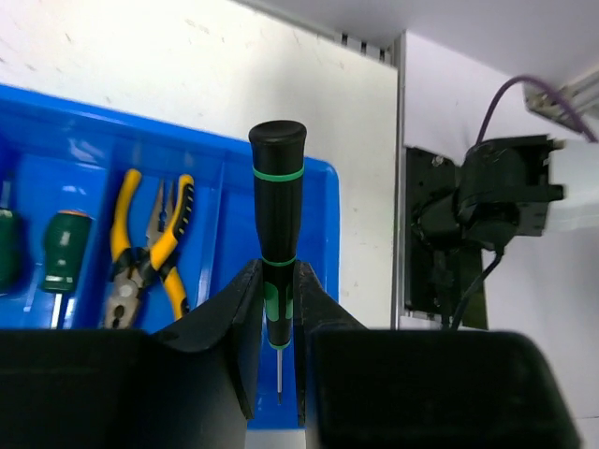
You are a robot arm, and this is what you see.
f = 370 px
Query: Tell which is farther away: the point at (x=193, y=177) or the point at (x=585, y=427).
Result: The point at (x=585, y=427).
